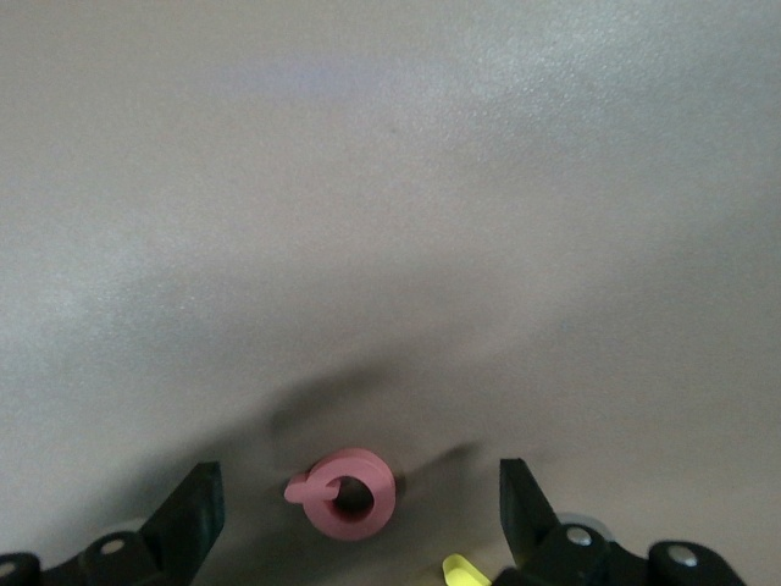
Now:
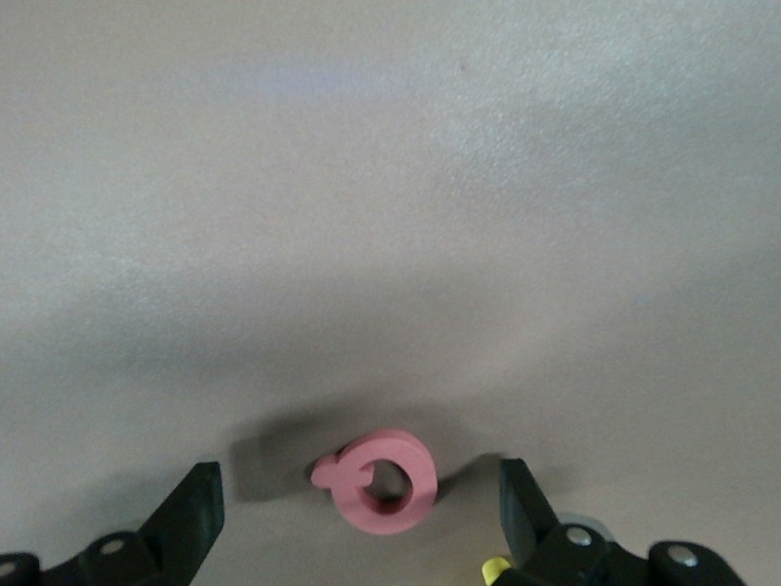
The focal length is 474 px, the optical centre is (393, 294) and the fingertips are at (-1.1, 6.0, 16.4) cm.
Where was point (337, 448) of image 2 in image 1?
[307, 467]
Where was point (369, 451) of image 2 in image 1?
[335, 469]
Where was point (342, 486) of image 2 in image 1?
[311, 500]
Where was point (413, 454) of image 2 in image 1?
[374, 472]
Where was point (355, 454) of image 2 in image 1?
[322, 472]
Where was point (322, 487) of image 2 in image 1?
[295, 502]
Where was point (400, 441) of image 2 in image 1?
[363, 460]
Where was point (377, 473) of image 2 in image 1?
[343, 487]
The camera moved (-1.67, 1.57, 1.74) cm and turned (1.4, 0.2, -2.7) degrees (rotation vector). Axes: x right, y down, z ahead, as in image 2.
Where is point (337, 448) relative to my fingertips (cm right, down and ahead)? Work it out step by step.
Match in image 1: (307, 467)
Lens distortion: small
Without the rotation = (307, 467) rotated by (-1.4, -0.2, 2.7) degrees = (296, 476)
Shift in x = 296 - 337 = -41 px
Pixels from centre = 296 - 393 = -97 px
Depth = (focal length × move right - pixels from centre × move ahead) / shift = (474 × (-1.67) - (-97) × 1.74) / (-41) = (-791.58 - (-168.78)) / (-41) = -622.8 / (-41) = 15.2 cm
Right of the camera = (x - centre x) × depth / focal length = (337 - 393) × 15.2 / 474 = -1.8 cm
Down from the camera = (y - centre y) × depth / focal length = (448 - 294) × 15.2 / 474 = 4.9 cm
Offset = (right, down, depth) - fingertips = (-1.8, 4.9, 15.2) - (-1.1, 6.0, 16.4) = (-0.7, -1.1, -1.2) cm
Between the fingers? maybe
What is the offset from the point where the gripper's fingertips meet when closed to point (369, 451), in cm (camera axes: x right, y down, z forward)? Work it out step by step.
Match in image 1: (335, 469)
Lens distortion: small
Without the rotation = (335, 469) rotated by (-1.4, -0.2, 2.7) degrees = (324, 479)
Shift in x = 324 - 369 = -45 px
Pixels from centre = 324 - 393 = -69 px
Depth = (focal length × move right - pixels from centre × move ahead) / shift = (474 × (-1.67) - (-69) × 1.74) / (-45) = (-791.58 - (-120.06)) / (-45) = -671.52 / (-45) = 14.9 cm
Right of the camera = (x - centre x) × depth / focal length = (369 - 393) × 14.9 / 474 = -0.8 cm
Down from the camera = (y - centre y) × depth / focal length = (451 - 294) × 14.9 / 474 = 4.9 cm
Offset = (right, down, depth) - fingertips = (-0.8, 4.9, 14.9) - (-1.1, 6.0, 16.4) = (0.3, -1.1, -1.5) cm
Between the fingers? maybe
